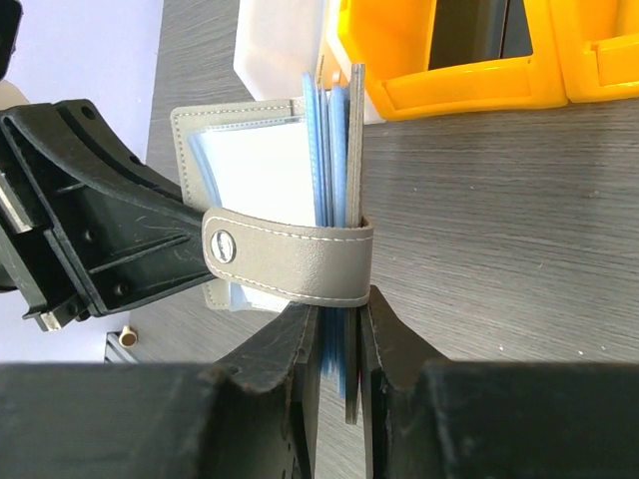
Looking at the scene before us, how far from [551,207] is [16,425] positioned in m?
0.26

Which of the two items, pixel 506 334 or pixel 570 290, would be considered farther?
pixel 506 334

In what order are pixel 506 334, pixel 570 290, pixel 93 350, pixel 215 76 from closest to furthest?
1. pixel 570 290
2. pixel 506 334
3. pixel 215 76
4. pixel 93 350

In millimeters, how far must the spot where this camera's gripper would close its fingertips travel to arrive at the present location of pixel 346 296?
37

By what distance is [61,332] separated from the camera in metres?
0.72

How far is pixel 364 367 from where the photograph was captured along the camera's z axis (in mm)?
92

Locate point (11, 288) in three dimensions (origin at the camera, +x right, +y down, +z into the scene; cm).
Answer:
(-15.4, 2.5, 22.6)

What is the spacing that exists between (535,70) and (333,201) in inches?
5.89

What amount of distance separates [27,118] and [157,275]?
0.284ft

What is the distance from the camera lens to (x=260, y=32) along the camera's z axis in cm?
34.8

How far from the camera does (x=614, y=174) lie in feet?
0.70

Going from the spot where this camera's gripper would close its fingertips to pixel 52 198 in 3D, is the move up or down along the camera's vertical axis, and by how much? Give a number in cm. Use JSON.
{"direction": "up", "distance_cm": 3.6}

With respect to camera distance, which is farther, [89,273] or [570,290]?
[570,290]

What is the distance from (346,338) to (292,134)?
0.10 m

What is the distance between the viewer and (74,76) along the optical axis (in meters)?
0.66

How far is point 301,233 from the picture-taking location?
0.11 meters

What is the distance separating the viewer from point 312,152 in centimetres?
11.6

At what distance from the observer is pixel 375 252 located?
33.3 cm

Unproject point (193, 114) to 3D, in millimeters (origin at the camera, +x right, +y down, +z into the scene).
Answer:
(-57, -57, 202)

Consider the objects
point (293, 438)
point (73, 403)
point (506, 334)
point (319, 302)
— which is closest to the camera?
point (73, 403)

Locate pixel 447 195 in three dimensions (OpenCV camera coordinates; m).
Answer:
(0.087, -0.030, 0.287)

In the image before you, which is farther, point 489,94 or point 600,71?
point 489,94

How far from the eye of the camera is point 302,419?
73mm

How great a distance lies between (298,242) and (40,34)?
0.70m

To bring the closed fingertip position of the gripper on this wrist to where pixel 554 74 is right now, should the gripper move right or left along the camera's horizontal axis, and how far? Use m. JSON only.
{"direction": "right", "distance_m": 0.104}

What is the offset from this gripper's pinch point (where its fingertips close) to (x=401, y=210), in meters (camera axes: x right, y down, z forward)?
(0.053, -0.039, 0.166)

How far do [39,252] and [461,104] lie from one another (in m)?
0.23
